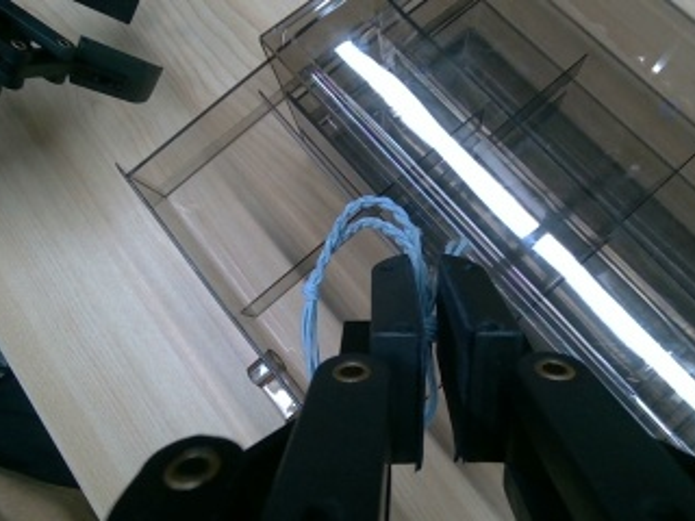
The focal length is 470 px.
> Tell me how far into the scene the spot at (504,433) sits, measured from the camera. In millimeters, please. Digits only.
76
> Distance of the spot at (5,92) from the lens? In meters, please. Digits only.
0.335
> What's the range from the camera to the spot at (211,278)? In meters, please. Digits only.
0.287
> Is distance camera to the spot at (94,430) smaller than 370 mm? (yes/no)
Yes.
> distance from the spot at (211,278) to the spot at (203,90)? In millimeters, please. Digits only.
128
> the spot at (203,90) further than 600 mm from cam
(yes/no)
No.
